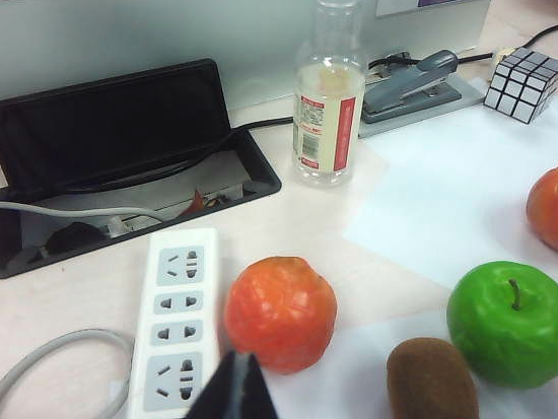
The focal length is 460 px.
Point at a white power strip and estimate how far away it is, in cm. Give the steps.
Pixel: (177, 355)
Opposite edges: (138, 319), (216, 329)
Size in pixels = √((216 - 138)² + (329 - 319)²) = 79 px
Actual size ≈ 5.4 cm
Distance from the camera = focal length × actual size / size in pixels = 460 × 5.4 / 79 = 31.4 cm
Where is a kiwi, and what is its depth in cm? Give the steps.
Pixel: (431, 386)
Opposite edges: (388, 378), (471, 378)
Size in pixels = 471 - 388 = 83 px
Actual size ≈ 4.8 cm
Distance from the camera = focal length × actual size / size in pixels = 460 × 4.8 / 83 = 26.6 cm
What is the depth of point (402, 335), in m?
0.35
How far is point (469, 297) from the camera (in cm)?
30.4
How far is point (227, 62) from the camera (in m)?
0.51
